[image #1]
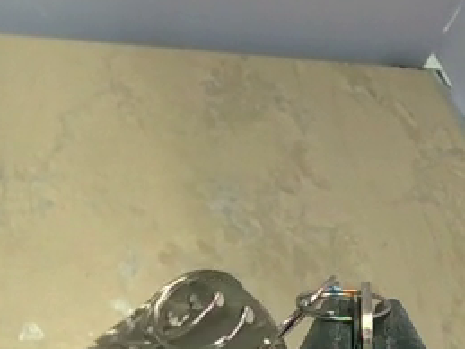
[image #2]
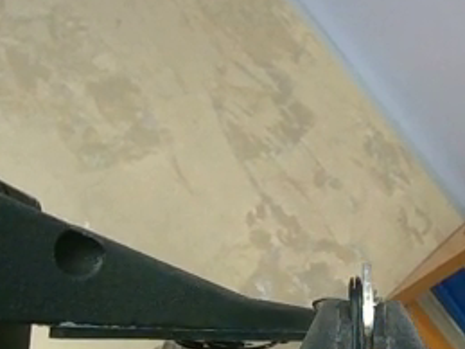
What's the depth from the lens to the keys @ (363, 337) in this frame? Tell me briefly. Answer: 11.5 centimetres.
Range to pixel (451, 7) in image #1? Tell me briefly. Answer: Pixel (451, 7) in image #1 sits about 92.9 centimetres away.
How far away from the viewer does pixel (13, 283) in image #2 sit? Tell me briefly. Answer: The camera is 11.2 centimetres from pixel (13, 283) in image #2.
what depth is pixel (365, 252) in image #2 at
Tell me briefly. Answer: 61.5 centimetres from the camera.
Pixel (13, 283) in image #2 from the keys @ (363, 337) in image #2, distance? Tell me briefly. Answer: approx 5.5 centimetres
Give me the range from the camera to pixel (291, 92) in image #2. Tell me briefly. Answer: The camera is 67.7 centimetres from pixel (291, 92) in image #2.
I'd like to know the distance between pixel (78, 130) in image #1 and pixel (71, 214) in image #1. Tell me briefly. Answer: They're about 10.2 centimetres apart.
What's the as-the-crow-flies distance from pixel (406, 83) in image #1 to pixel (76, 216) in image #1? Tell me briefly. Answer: Estimated: 47.4 centimetres.
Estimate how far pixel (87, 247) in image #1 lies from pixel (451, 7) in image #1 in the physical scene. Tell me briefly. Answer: They're about 59.0 centimetres apart.
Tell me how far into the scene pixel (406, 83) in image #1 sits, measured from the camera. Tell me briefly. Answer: Somewhere near 90.7 centimetres.
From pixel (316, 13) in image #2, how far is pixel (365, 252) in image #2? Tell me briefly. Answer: 27.1 centimetres
